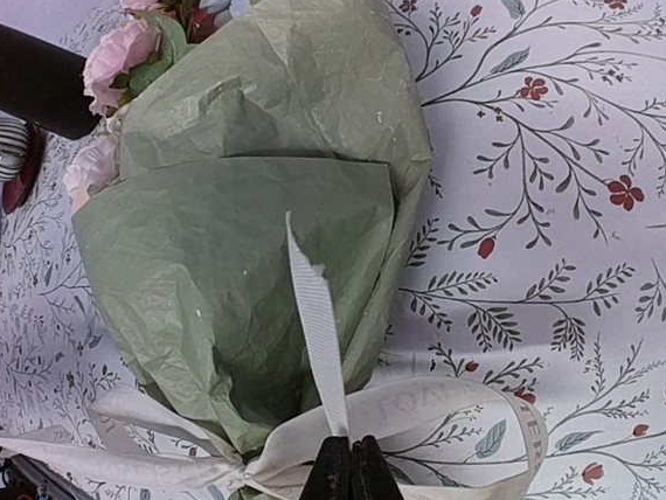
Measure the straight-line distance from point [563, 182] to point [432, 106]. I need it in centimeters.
around 8.6 cm

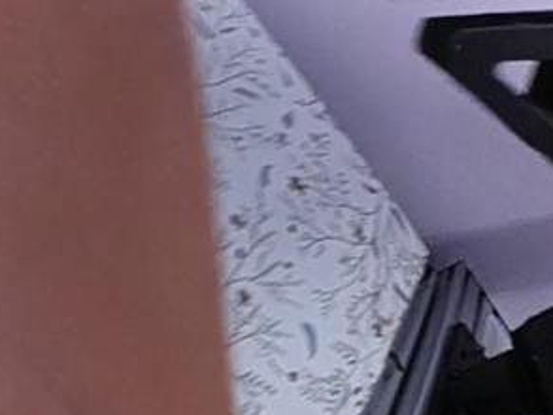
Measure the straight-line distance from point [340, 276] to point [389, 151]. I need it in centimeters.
around 24.4 cm

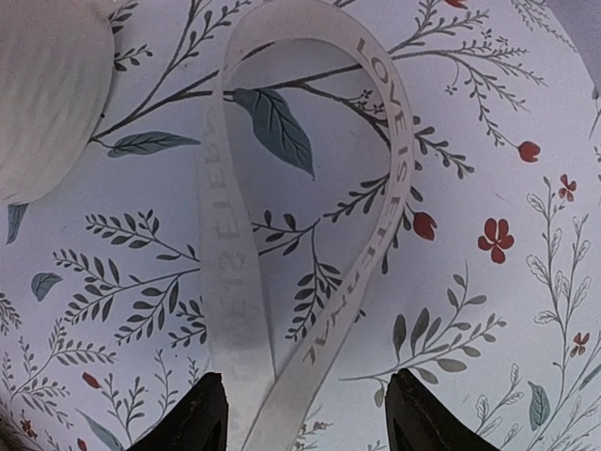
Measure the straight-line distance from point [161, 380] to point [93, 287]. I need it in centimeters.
around 4.6 cm

